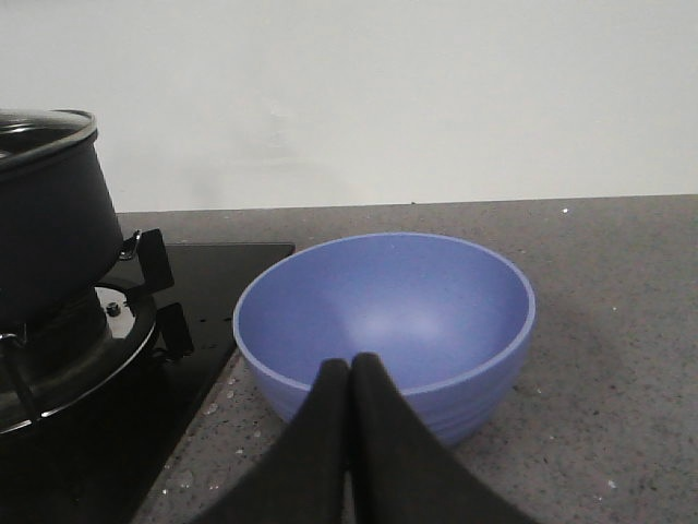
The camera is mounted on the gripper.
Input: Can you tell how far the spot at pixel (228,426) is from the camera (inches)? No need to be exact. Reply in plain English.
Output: The depth of the spot at pixel (228,426) is 12 in.
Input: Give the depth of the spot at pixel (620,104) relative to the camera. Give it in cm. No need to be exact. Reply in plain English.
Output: The camera is separated from the spot at pixel (620,104) by 51 cm.
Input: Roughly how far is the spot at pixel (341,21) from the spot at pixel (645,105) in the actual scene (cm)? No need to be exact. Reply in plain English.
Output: distance from the spot at pixel (341,21) to the spot at pixel (645,105) is roughly 30 cm
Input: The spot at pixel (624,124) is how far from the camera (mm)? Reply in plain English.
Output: The camera sees the spot at pixel (624,124) at a depth of 518 mm.
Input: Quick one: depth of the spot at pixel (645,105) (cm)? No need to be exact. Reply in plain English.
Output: In this image, the depth of the spot at pixel (645,105) is roughly 51 cm.
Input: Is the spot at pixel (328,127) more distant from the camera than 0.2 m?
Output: Yes
